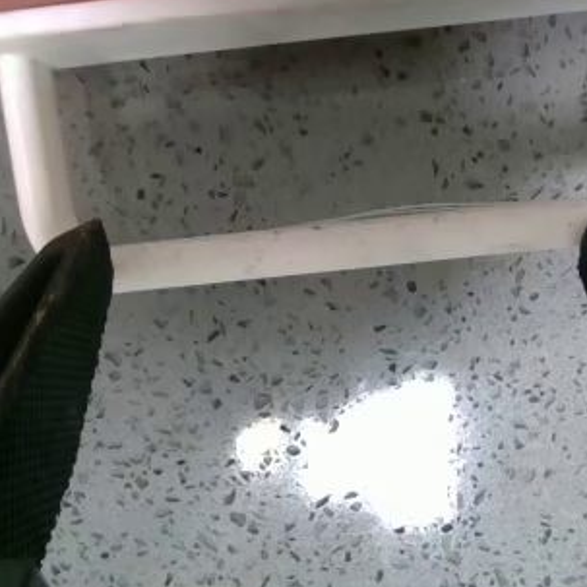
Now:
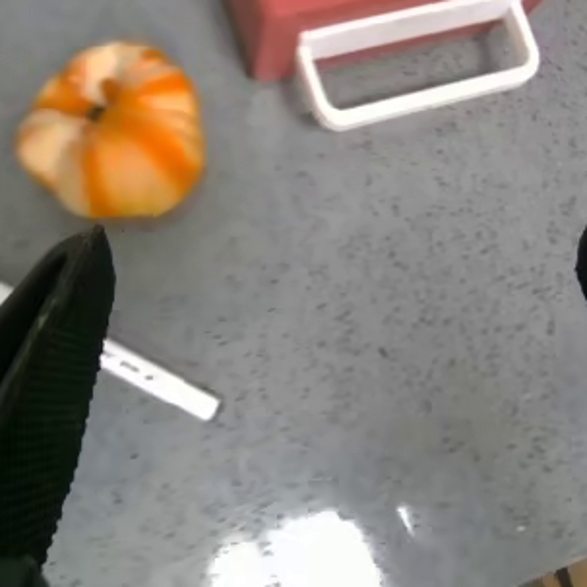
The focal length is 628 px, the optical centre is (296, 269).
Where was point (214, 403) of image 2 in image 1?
out of view
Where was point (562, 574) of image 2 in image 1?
out of view
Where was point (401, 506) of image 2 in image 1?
out of view
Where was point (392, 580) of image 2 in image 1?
out of view
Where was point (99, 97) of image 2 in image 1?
out of view
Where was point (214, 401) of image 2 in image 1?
out of view
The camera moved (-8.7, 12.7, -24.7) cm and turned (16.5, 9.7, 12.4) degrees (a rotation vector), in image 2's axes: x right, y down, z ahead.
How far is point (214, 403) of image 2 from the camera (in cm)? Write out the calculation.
In image 1: out of view, so can't triangulate
Depth by eye ≈ 35.1 cm
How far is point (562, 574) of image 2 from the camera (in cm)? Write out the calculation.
In image 1: out of view, so can't triangulate
Depth by eye ≈ 39.0 cm
